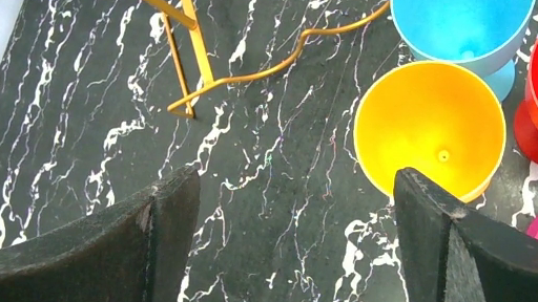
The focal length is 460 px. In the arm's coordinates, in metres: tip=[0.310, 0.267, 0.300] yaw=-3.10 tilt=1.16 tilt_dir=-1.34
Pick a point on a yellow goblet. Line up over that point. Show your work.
Yellow goblet: pixel (429, 129)
Spot straight below the gripper: (427, 214)
Gap right in the image ≈ 0.019 m
Gap up in the image ≈ 0.055 m
Image right, in the arm's axes = (cos(yaw), sin(yaw)) = (cos(-3.10), sin(-3.10)) = (-0.999, -0.042)
Image up, in the arm's axes = (-sin(yaw), cos(yaw)) = (0.042, -0.999)
Move = gap right × image right + gap up × image up = 0.019 × (-0.999, -0.042) + 0.055 × (0.042, -0.999) = (-0.017, -0.056) m
New position = tip + move = (0.310, 0.267) + (-0.017, -0.056) = (0.293, 0.211) m
Distance to move = √((-0.017)² + (-0.056)²) = 0.059 m
Lined up already (within 0.02 m)? 0.059 ≥ 0.02, so no
